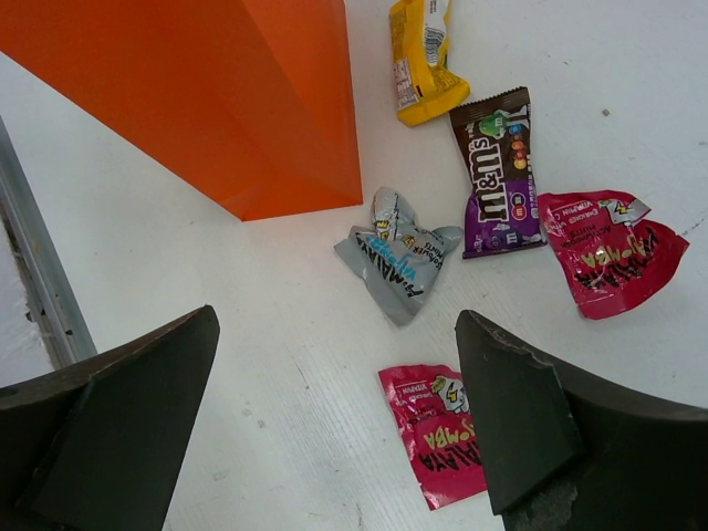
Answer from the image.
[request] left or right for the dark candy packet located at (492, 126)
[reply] For alignment with the dark candy packet located at (492, 126), the direction of travel is right.
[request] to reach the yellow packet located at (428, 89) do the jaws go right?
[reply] yes
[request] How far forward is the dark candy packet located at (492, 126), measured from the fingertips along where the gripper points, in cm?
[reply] Projected onto the approach axis, the distance from the fingertips to the dark candy packet located at (492, 126) comes to 22.4 cm.
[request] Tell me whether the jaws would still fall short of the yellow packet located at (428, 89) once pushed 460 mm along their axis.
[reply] no
